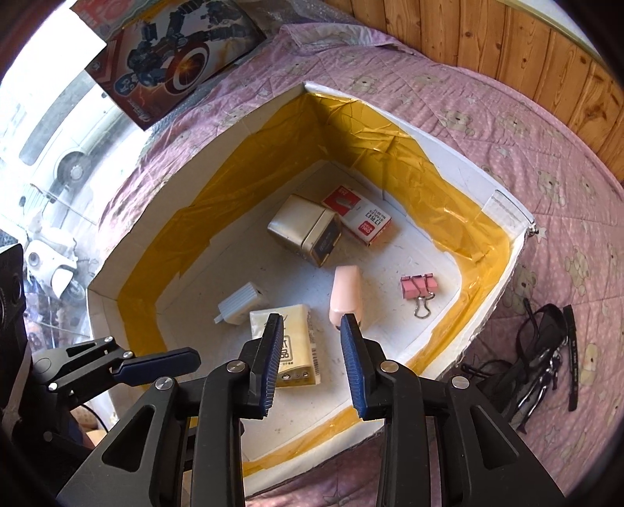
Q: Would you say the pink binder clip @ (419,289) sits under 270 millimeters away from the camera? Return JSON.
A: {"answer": true}
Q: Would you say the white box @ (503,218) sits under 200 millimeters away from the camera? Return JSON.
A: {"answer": true}
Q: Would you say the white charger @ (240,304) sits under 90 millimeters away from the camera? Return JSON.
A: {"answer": false}
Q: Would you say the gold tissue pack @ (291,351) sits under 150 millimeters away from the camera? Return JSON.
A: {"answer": false}
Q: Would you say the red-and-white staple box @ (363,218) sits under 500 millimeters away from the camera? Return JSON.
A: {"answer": true}
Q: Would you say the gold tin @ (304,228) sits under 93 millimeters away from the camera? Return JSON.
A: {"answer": false}
